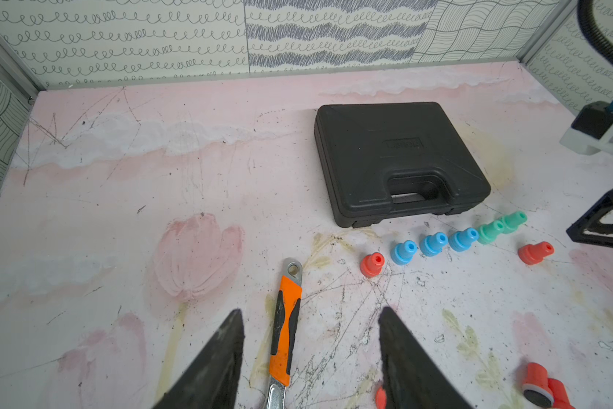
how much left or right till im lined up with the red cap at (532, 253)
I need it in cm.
That's 32.5 centimetres to the right.
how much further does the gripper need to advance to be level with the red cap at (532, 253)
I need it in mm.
About 216 millimetres, forward only.
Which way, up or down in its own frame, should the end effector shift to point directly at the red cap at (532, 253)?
For pointing at the red cap at (532, 253), the required vertical shift in the tool frame is down.
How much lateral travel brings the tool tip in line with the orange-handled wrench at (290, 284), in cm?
Probably 2.5 centimetres to the left.
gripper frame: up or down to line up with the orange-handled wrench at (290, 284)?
It's down in the gripper's frame.
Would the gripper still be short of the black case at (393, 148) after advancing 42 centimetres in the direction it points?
no
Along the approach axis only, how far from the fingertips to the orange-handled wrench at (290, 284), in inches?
Close to 6.1 inches.
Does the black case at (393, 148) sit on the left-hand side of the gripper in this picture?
no
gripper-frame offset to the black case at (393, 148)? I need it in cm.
Move 12.3 centimetres to the right, 3.6 centimetres down and 29.1 centimetres forward.
